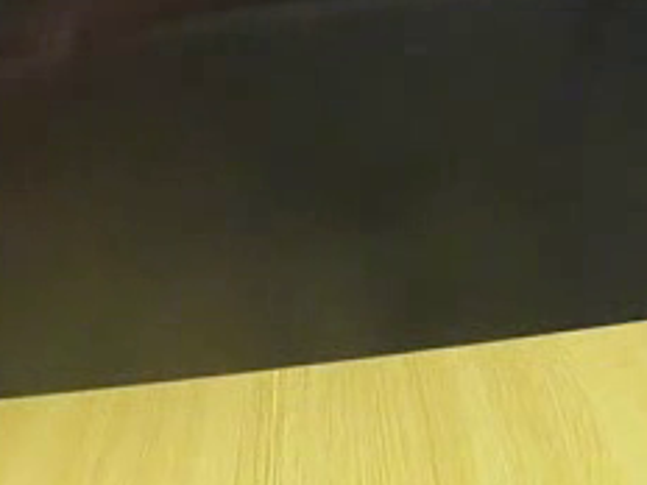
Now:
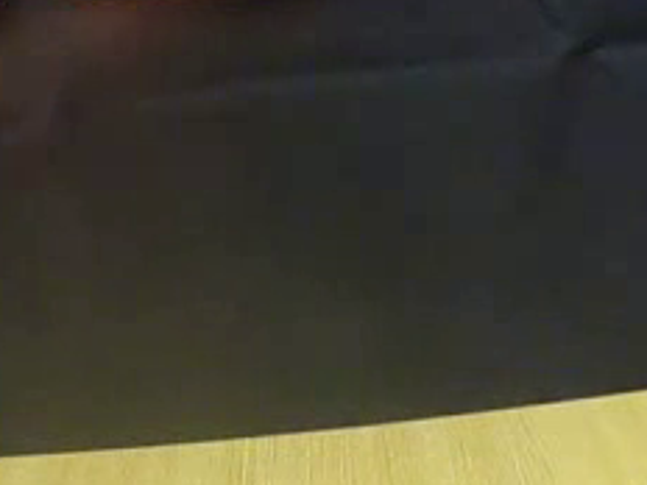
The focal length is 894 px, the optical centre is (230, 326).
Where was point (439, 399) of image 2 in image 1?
[471, 329]
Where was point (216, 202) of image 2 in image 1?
[240, 130]
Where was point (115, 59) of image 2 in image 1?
out of view
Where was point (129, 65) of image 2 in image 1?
out of view
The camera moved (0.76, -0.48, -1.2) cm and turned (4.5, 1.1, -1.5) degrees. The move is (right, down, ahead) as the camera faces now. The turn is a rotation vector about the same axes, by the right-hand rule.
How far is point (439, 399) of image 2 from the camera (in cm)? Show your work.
Same point in image 1: (471, 329)
Lens distortion: too large to triangulate
Estimated depth ≈ 62.4 cm
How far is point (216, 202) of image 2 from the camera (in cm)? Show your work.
Same point in image 1: (240, 130)
Lens distortion: too large to triangulate
Estimated depth ≈ 52.9 cm
